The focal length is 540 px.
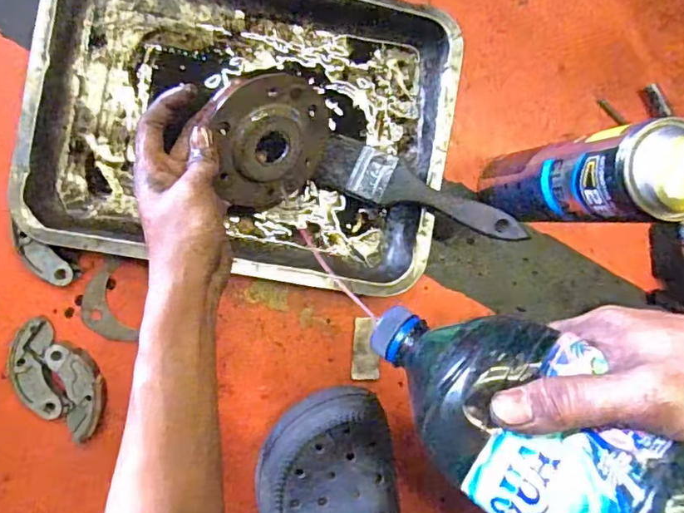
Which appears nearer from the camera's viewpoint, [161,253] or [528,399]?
[528,399]

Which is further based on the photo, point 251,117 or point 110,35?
point 110,35

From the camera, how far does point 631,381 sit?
242 mm

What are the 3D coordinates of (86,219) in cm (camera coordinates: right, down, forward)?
(-22.4, -3.2, 45.4)

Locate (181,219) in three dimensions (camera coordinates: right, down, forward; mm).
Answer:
(-105, -25, 345)

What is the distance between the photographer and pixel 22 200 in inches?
16.29

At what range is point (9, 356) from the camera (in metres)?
0.444

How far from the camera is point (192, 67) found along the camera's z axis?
464 mm

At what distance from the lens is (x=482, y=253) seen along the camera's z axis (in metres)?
0.538

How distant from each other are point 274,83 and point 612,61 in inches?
13.75

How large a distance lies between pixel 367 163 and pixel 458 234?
0.120 metres

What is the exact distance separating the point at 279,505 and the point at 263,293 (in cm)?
18.0

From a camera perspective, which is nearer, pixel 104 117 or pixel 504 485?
pixel 504 485

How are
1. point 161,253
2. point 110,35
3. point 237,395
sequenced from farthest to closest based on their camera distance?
point 237,395 > point 110,35 > point 161,253

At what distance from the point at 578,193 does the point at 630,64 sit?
0.247 m

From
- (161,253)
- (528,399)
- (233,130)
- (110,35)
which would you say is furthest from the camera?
(110,35)

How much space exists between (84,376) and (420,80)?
39.7 centimetres

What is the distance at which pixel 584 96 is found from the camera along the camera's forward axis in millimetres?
541

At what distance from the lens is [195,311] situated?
357 mm

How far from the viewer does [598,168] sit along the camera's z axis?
1.184 feet

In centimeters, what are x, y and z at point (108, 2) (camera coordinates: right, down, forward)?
(-20.0, -21.7, 43.7)

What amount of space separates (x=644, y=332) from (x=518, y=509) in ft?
0.321

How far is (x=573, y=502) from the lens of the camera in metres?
0.244
